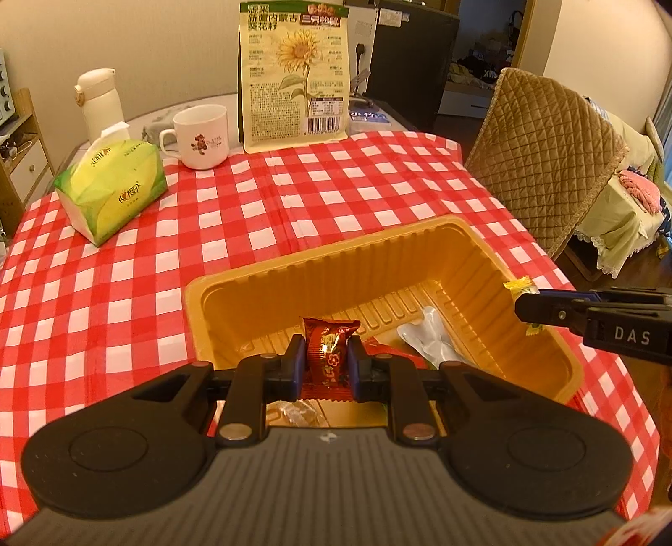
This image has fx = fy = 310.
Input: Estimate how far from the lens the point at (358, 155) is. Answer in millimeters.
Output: 505 mm
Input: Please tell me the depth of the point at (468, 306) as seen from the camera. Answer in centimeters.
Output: 30.0 cm
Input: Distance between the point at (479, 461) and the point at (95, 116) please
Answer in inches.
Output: 21.3 in
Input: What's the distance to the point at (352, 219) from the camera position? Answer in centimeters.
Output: 39.1 cm
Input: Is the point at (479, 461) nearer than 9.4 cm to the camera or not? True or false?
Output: true
